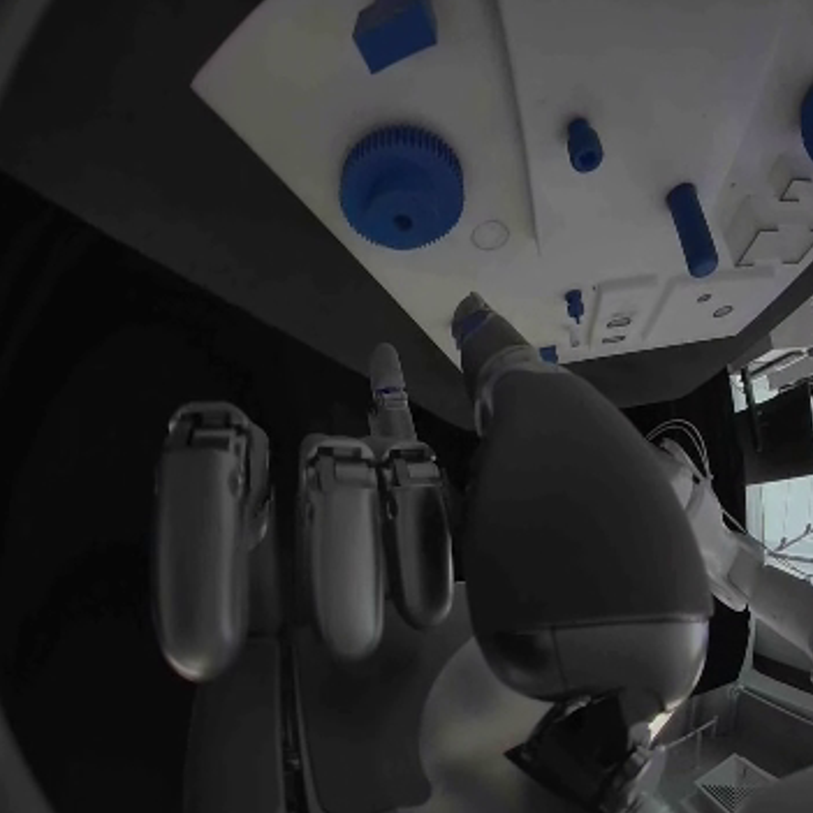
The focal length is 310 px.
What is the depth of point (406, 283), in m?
0.21
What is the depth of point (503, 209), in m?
0.16
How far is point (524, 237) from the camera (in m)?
0.18
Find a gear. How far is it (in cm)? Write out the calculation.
Location: (401, 188)
Endpoints: (401, 126), (401, 248)
Apparent size = 248 - 126 = 122 px
Physical size ≈ 4.9 cm
Distance = focal length * physical size / apparent size = 310 * 4.9 / 122 = 12.5 cm
